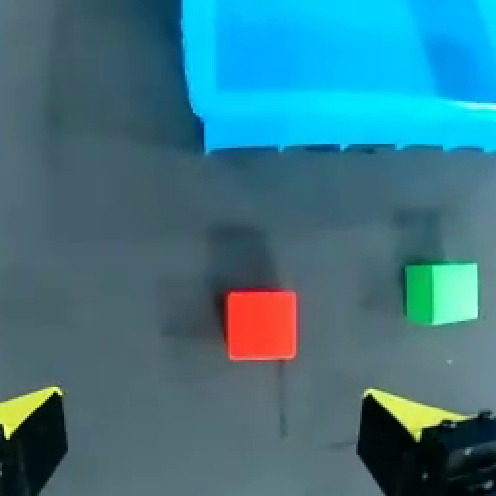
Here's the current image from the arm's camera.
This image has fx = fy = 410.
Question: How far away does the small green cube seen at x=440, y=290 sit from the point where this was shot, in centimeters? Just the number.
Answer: 17.5

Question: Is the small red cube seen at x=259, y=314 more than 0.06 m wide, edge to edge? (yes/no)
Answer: no

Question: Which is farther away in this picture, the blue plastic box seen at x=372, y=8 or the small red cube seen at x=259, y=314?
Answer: blue plastic box

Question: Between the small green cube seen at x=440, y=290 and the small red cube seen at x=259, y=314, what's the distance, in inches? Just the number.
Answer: 3.5

